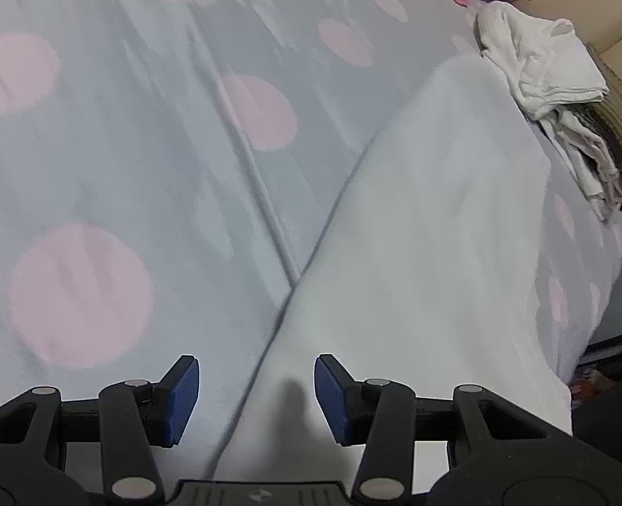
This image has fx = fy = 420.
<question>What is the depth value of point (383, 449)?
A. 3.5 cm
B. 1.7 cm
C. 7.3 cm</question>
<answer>C</answer>
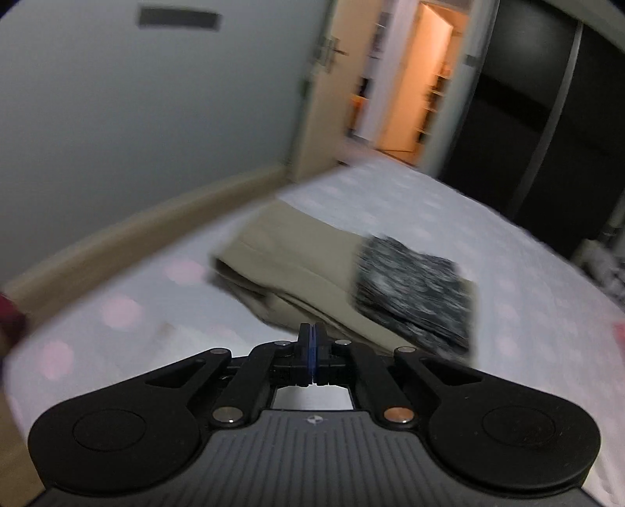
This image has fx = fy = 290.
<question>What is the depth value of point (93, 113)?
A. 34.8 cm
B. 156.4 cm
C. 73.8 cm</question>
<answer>C</answer>
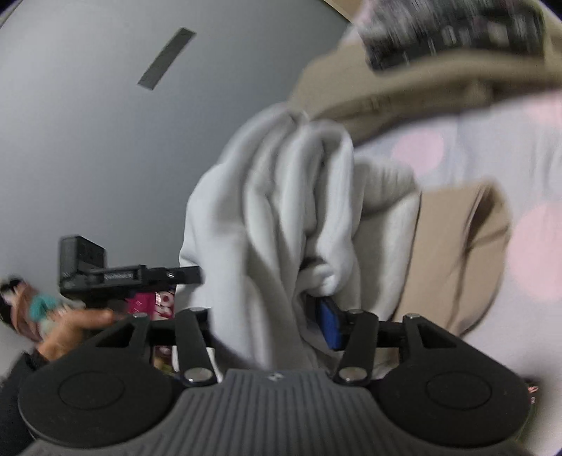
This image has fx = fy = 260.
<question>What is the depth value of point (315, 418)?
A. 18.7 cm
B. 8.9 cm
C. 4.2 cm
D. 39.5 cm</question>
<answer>C</answer>
